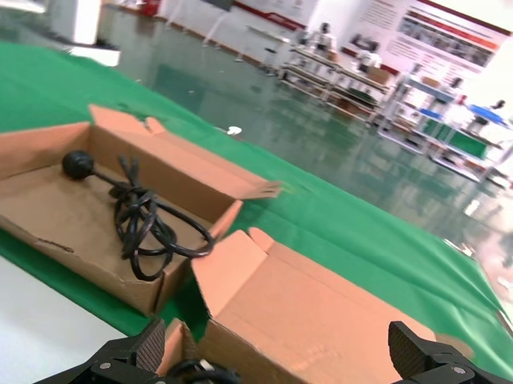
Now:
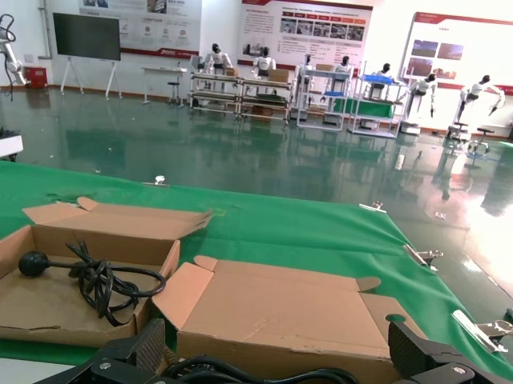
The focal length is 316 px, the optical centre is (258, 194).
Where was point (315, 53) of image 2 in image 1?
[426, 64]
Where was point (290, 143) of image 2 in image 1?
[363, 148]
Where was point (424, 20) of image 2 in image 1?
out of view
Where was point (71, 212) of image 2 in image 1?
[136, 128]
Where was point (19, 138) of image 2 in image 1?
[117, 53]
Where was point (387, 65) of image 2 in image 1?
[502, 102]
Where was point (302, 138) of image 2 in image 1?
[377, 148]
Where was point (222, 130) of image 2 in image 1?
[301, 112]
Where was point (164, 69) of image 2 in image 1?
[267, 33]
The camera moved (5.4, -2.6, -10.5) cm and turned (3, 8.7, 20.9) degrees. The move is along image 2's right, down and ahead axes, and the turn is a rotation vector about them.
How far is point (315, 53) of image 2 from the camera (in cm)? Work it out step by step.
Match in image 1: (426, 64)
Lens distortion: small
Corrected for the turn = (426, 64) rotated by (-3, -8.7, -20.9) degrees = (318, 50)
Disparity in x = 318 - 315 = 3 px, too small to triangulate
Estimated depth ≈ 655.2 cm
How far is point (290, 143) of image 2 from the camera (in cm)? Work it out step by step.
Match in image 1: (363, 148)
Lens distortion: small
Corrected for the turn = (363, 148) rotated by (-3, -8.7, -20.9) degrees = (293, 141)
Disparity in x = 293 - 290 = 3 px, too small to triangulate
Estimated depth ≈ 527.1 cm
